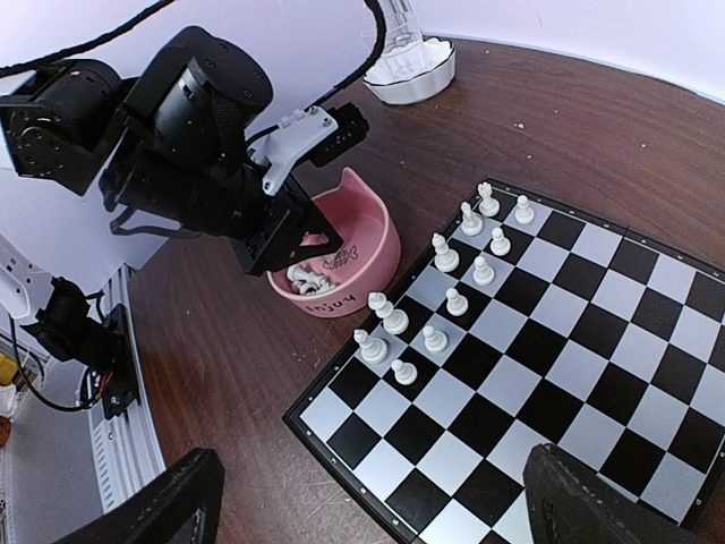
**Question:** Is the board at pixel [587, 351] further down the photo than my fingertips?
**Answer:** No.

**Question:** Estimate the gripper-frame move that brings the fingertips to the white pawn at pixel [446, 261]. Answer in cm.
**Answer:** Using the gripper's own axes, the move from the fingertips to the white pawn at pixel [446, 261] is 5.9 centimetres right, 2.7 centimetres down and 21.3 centimetres forward.

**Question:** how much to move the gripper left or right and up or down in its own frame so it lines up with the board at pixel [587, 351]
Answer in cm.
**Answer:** To center the board at pixel [587, 351] on the tool axis, the gripper moves 14.0 centimetres right and 5.0 centimetres down.

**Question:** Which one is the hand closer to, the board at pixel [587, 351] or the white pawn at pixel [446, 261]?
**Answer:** Comparing the board at pixel [587, 351] with the white pawn at pixel [446, 261], the fingertips are nearer to the board.

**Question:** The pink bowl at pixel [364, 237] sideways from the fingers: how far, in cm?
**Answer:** For the fingers to line up with the pink bowl at pixel [364, 237], the hand should shift 0.7 centimetres left.

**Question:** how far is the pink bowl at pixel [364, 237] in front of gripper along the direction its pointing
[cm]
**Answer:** Looking down the gripper's axis, the fingertips are behind the pink bowl at pixel [364, 237] by 28.9 centimetres.

